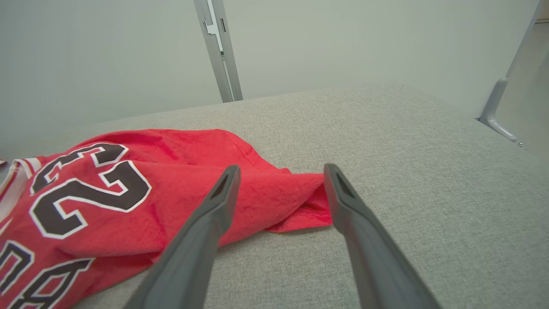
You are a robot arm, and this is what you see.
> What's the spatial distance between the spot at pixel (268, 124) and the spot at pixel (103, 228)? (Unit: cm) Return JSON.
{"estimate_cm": 24.6}
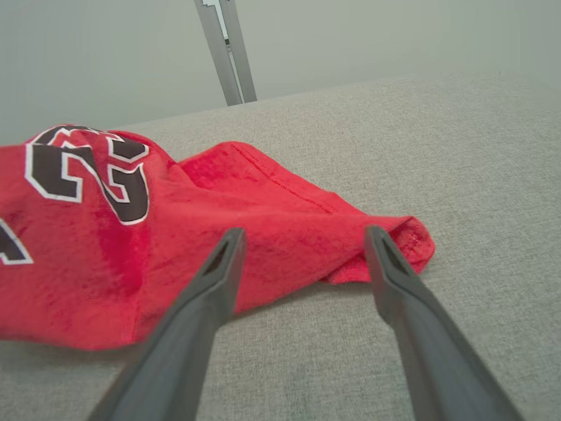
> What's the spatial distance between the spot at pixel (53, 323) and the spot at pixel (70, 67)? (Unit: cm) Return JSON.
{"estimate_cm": 72.5}
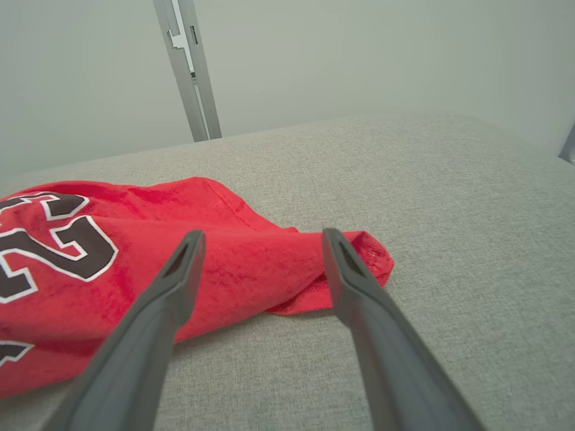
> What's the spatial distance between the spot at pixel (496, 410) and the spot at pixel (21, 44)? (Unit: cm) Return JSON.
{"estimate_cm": 90.4}
